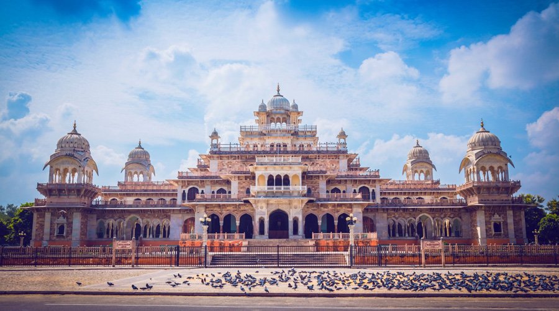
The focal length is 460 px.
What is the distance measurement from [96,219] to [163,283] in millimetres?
34357

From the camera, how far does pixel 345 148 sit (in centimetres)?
5062

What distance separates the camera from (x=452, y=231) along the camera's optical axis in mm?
49188

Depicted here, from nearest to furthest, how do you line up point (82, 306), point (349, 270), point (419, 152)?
point (82, 306) < point (349, 270) < point (419, 152)

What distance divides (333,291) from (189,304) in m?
5.07

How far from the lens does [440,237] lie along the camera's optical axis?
162ft

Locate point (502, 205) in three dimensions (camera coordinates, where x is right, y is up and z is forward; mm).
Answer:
(22058, -4939, 45844)

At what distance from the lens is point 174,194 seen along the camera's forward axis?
54969 millimetres

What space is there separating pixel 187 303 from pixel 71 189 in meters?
37.2

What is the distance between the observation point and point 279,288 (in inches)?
677

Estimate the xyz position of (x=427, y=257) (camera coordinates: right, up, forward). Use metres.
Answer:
(9.08, -6.22, 28.44)

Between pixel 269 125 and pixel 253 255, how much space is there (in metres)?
26.1

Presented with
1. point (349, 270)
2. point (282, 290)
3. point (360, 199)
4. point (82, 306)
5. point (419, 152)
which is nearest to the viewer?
point (82, 306)

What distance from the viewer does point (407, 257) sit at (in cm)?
2870

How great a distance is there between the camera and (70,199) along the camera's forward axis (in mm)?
47062

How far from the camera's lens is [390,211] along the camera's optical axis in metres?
49.4

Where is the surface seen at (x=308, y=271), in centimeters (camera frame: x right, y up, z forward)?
(143, -573, 2297)

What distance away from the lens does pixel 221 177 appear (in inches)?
1857

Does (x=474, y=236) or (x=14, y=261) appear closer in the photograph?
(x=14, y=261)

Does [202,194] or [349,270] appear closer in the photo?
[349,270]

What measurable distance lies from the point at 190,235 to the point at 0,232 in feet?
113

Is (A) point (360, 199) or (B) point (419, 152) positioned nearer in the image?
(A) point (360, 199)

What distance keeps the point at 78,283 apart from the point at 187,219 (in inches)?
1239
